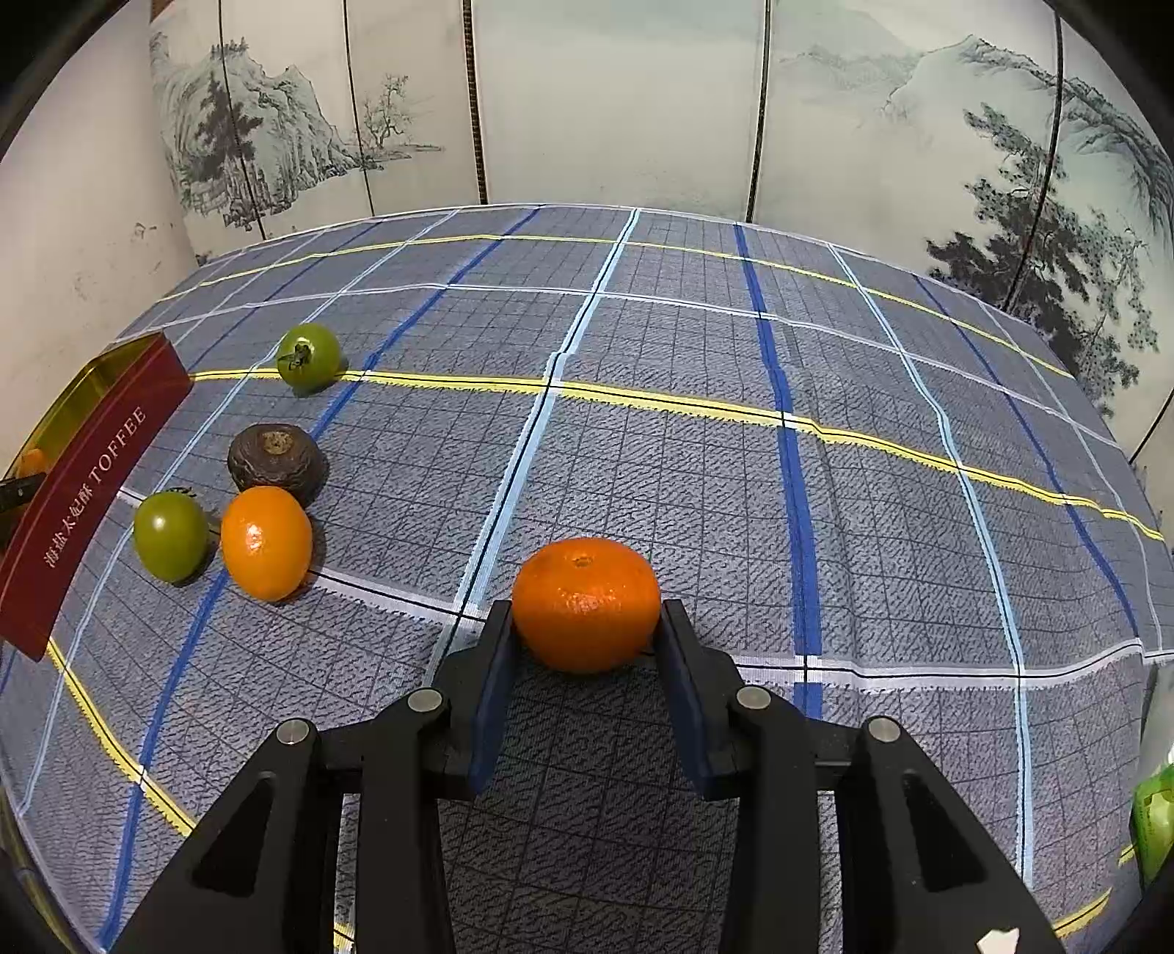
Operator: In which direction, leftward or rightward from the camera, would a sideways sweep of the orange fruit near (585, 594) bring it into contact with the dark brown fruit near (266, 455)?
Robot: Leftward
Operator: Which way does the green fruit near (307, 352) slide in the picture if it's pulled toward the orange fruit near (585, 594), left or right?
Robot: Right
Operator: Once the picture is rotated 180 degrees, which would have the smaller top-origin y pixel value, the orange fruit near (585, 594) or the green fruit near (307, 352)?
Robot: The orange fruit
